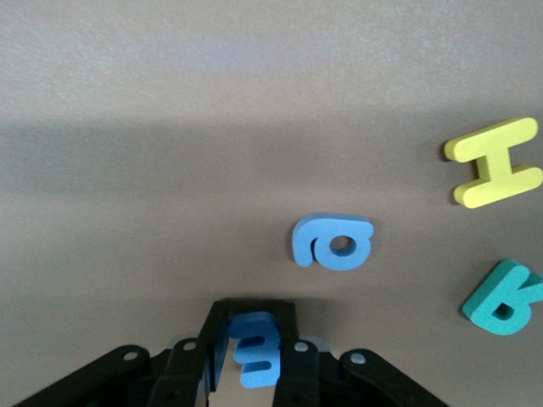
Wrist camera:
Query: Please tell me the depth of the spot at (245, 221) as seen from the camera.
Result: Roughly 6 in.
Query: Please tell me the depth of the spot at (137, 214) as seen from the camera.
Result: Roughly 6 in.
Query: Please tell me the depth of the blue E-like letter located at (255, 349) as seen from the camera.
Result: Roughly 6 in.
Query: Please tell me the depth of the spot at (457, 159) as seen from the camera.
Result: Roughly 5 in.
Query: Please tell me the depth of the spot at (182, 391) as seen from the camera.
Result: Roughly 3 in.
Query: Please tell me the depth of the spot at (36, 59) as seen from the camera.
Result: Roughly 5 in.
